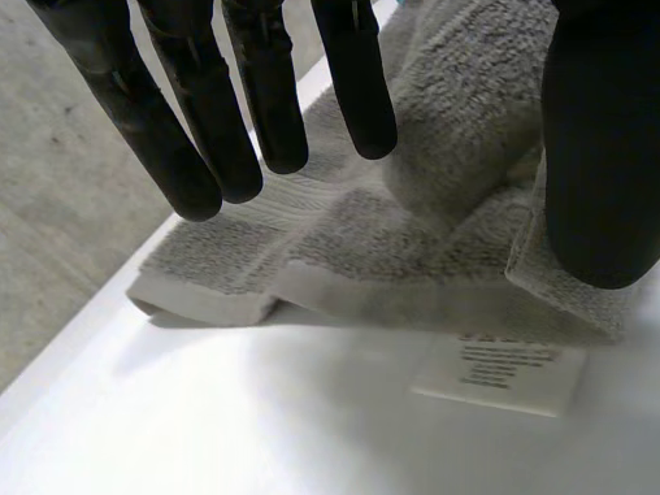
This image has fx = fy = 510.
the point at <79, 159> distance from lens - 61.2 centimeters
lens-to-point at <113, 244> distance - 64.5 centimeters
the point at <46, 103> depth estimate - 59.0 centimeters
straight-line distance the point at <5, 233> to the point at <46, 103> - 15.5 centimeters
